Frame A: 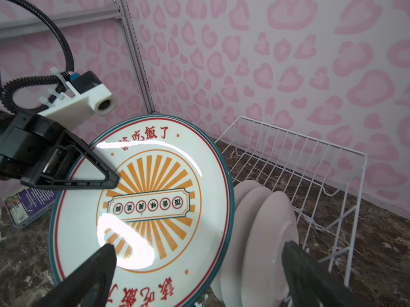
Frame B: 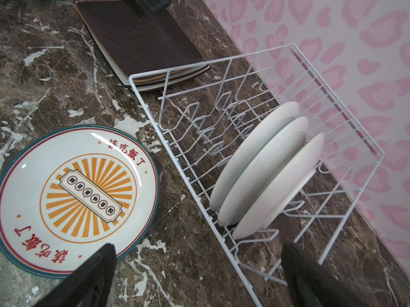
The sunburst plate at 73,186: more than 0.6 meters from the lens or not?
Nope
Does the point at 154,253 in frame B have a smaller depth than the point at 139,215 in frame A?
Nope
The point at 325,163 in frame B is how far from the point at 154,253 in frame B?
0.512 meters
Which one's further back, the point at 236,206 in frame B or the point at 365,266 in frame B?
The point at 365,266 in frame B
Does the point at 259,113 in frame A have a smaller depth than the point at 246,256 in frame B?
Nope
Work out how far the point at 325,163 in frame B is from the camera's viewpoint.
0.515 meters
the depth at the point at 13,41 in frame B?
0.295 meters
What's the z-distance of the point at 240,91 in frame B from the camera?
0.486 meters
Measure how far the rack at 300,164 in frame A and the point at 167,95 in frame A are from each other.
0.594 meters
